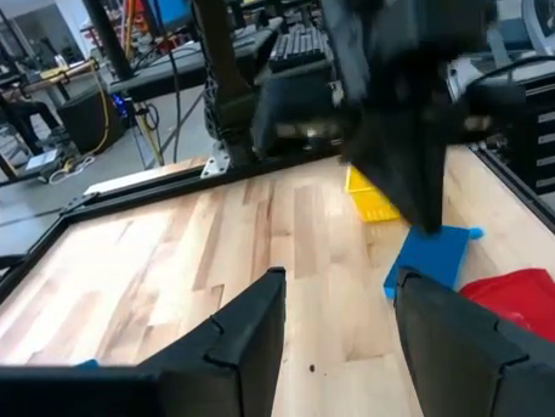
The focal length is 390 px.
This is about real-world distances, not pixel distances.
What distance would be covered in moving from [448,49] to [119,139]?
5.124 meters

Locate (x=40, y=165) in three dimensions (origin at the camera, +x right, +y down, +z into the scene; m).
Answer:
(-2.438, -0.437, 4.230)

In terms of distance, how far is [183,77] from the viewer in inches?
45.39

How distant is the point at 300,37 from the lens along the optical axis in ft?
4.295

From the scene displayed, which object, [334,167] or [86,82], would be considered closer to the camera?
[334,167]

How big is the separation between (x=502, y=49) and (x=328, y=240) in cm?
196.9

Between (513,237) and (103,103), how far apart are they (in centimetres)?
503.7

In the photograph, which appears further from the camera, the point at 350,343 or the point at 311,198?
the point at 311,198

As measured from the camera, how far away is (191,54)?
122.6cm

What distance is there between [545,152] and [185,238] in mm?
627

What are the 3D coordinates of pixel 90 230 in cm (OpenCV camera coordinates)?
(-33.4, 4.0, 73.0)

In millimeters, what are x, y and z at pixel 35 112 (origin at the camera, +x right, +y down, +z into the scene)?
(-2668, -1062, 4544)

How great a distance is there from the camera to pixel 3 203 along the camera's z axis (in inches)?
158.44

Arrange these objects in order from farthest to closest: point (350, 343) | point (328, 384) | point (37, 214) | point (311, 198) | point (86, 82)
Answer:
point (86, 82) → point (37, 214) → point (311, 198) → point (350, 343) → point (328, 384)

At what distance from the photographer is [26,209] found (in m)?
3.719

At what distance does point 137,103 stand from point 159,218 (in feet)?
2.296

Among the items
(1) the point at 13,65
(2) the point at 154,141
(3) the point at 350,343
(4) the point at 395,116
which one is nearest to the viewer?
(4) the point at 395,116

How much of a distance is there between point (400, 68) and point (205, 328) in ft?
0.680

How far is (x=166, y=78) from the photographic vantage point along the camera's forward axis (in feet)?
3.850

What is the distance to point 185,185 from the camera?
736 mm

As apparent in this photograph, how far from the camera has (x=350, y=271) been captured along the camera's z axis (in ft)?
1.404

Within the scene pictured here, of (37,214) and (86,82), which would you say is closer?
(37,214)

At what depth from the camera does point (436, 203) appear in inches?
9.22
